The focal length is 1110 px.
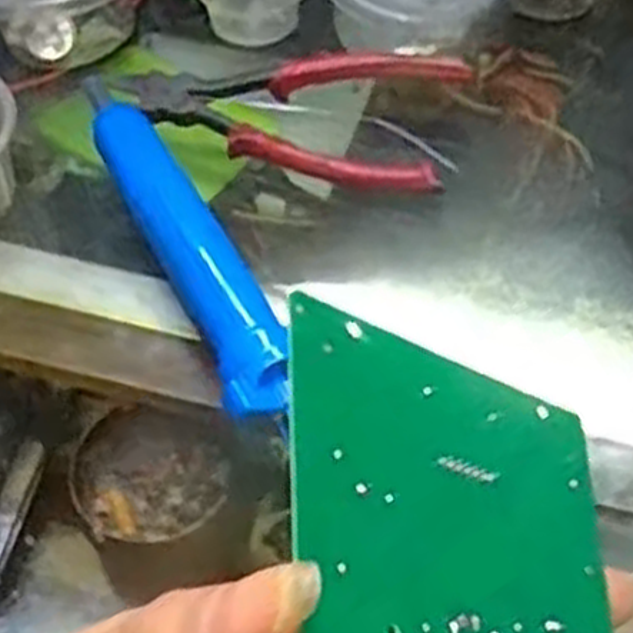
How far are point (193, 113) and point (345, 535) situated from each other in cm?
32.4

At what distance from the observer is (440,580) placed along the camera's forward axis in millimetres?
207

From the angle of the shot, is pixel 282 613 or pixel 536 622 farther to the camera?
pixel 536 622

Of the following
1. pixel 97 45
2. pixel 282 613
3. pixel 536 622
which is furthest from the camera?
pixel 97 45

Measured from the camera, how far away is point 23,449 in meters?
0.511

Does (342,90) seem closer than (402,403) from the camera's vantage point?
No

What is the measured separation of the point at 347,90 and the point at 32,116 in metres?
0.147

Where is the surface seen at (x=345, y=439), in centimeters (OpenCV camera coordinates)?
(0.5, 2.3, 20.5)

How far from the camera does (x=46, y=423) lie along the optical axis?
0.517 meters

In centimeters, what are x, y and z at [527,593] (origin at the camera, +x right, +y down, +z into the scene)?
(4.3, 5.7, 22.4)

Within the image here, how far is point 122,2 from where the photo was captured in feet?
1.689

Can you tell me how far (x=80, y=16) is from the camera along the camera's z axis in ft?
1.659

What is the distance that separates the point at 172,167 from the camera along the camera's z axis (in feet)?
1.570

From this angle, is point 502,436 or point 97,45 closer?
point 502,436

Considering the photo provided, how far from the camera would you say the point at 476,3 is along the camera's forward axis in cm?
49.4

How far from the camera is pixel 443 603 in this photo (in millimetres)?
205

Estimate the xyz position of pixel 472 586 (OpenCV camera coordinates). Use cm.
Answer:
(3.0, 5.2, 21.2)

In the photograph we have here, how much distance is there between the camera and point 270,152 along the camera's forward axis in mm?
469

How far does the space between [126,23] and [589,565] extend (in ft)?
1.209

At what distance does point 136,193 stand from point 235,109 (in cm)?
5.8

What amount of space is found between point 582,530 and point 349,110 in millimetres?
326

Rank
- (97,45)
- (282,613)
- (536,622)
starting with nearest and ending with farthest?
1. (282,613)
2. (536,622)
3. (97,45)

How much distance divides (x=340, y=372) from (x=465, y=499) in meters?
0.037
